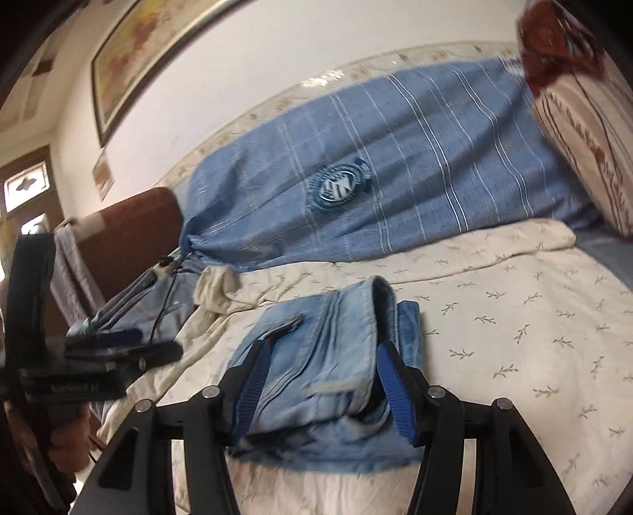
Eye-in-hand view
Relative to the camera, is the surface at [231, 185] nearer than the jeans at [328, 364]? -> no
What is the true 3D distance from the sheet at [514, 336] to the jeans at [328, 364]? -> roughly 0.198 m
Determine whether the sheet at [514, 336] or the surface at [200, 328] is closer to the camera. -> the sheet at [514, 336]
Say the depth of the surface at [325, 101]. -> roughly 0.506 m
Using depth, how far is the surface at [400, 440] from the surface at [340, 472]? -> roughly 0.065 m
Of the surface at [400, 440] and the surface at [394, 232], which one is farther from the camera? -> the surface at [394, 232]
What's nearer the camera in this picture, the surface at [247, 94] or the surface at [340, 472]? -> the surface at [340, 472]
